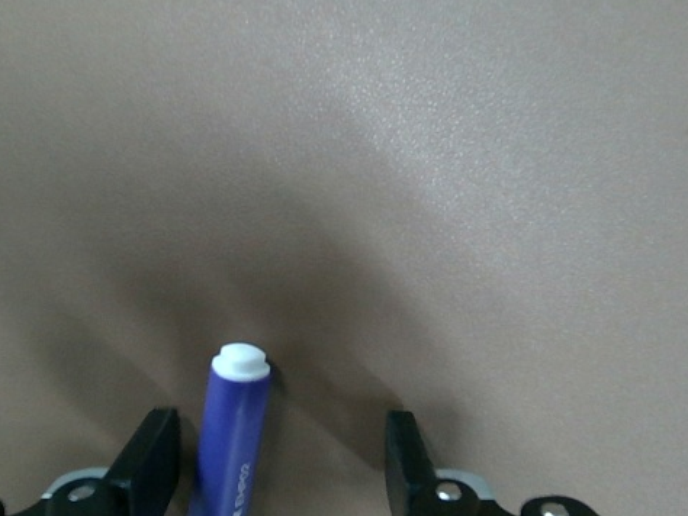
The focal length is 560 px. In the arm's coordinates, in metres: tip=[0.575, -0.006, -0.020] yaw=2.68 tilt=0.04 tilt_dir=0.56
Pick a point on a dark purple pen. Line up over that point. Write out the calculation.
Dark purple pen: pixel (227, 467)
Spot straight below the gripper: (279, 439)
Offset right in the picture ≈ -0.012 m
Offset up in the picture ≈ 0.005 m (measured parallel to the ground, though from here the point appears below the landing spot)
Picture right, in the arm's axes = (cos(yaw), sin(yaw)) = (cos(2.68), sin(2.68)) = (-0.895, 0.445)
Picture up, in the arm's axes = (-sin(yaw), cos(yaw)) = (-0.445, -0.895)
Move = offset right * picture right + offset up * picture up = -0.012 * (-0.895, 0.445) + 0.005 * (-0.445, -0.895) = (0.009, -0.010) m
Target = tip + move = (0.575, -0.006) + (0.009, -0.010) = (0.584, -0.016) m
Distance to move = sqrt(0.009^2 + (-0.010)^2) = 0.013 m
Lined up before moving (within 0.02 m)? 0.013 < 0.02, so yes
